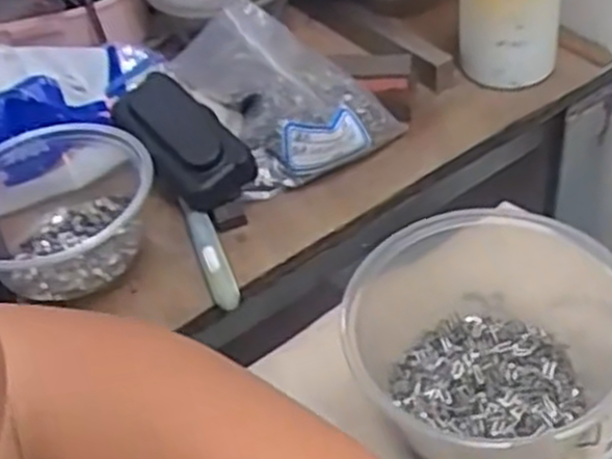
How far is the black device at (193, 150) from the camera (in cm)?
52.0
